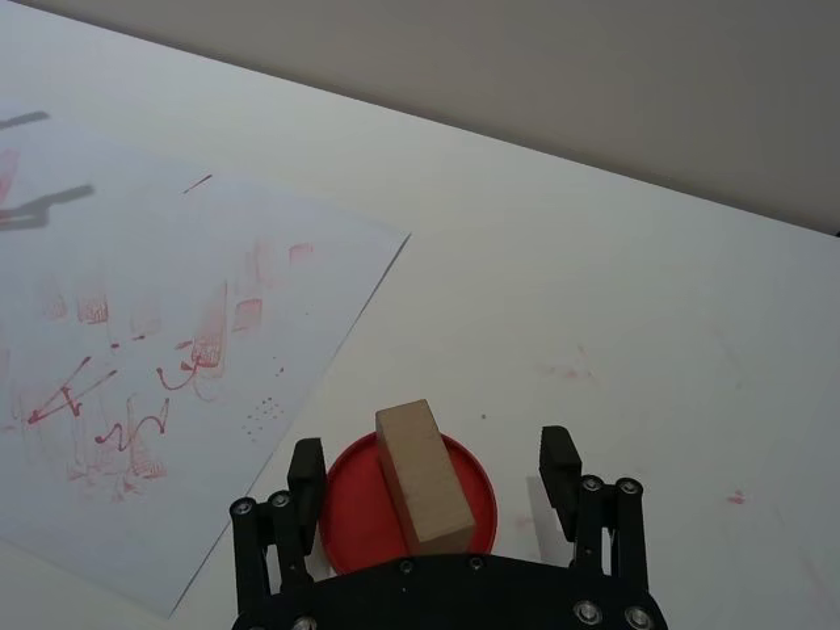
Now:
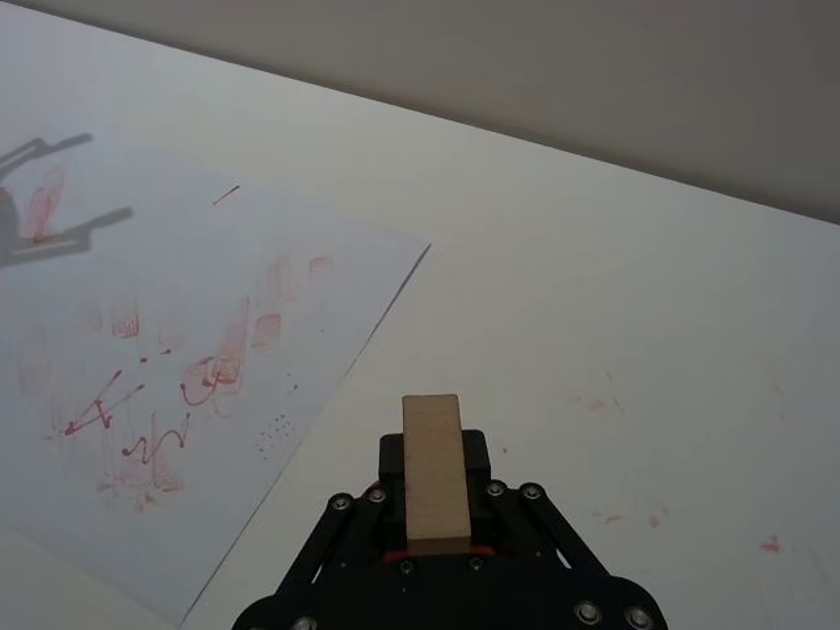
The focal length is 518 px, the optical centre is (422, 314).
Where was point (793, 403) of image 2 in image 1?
[744, 375]
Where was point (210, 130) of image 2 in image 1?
[177, 120]
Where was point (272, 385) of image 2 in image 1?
[256, 368]
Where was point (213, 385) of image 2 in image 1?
[193, 369]
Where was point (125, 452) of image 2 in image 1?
[98, 439]
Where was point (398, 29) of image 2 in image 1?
[368, 32]
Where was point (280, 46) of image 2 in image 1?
[245, 44]
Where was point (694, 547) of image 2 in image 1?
[671, 506]
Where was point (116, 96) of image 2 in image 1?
[71, 82]
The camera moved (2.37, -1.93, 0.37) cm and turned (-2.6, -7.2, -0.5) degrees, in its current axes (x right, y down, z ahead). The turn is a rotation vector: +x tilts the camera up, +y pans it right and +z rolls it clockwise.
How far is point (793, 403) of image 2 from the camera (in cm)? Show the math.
Match in image 1: (744, 375)
Lens distortion: small
Without the rotation = (744, 375) rotated by (2.6, 7.2, 0.5) degrees = (840, 359)
Parallax in x = 840 − 793 = 47 px
Pixels from centre = 840 − 422 = 418 px
Depth = (focal length × move right − pixels from centre × move ahead) / parallax = (518 × 2.37 − 418 × 0.37) / 47 = (1227.66 − 154.66) / 47 = 1073 / 47 = 22.8 cm
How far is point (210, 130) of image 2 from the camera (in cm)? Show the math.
Match in image 1: (177, 120)
Lens distortion: small
Without the rotation = (177, 120) rotated by (2.6, 7.2, 0.5) degrees = (251, 101)
Parallax in x = 251 − 210 = 41 px
Pixels from centre = 251 − 422 = -171 px
Depth = (focal length × move right − pixels from centre × move ahead) / parallax = (518 × 2.37 − (-171) × 0.37) / 41 = (1227.66 − (-63.27)) / 41 = 1290.93 / 41 = 31.5 cm
